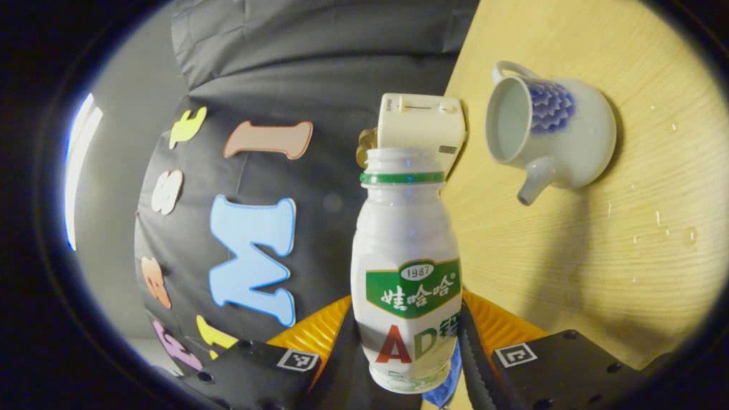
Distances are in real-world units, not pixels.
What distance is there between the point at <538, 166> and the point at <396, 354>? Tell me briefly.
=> About 13.5 centimeters.
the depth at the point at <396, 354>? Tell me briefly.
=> The depth is 9.1 centimeters.
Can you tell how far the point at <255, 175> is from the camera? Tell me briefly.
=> Approximately 62.9 centimeters.
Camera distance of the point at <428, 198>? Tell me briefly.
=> Close to 9.2 centimeters.
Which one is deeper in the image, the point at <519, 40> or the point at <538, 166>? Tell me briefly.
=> It would be the point at <519, 40>.
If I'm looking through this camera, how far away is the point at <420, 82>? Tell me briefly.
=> It's about 60.4 centimeters away.
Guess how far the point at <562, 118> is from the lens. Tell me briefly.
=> Looks like 7.5 centimeters.
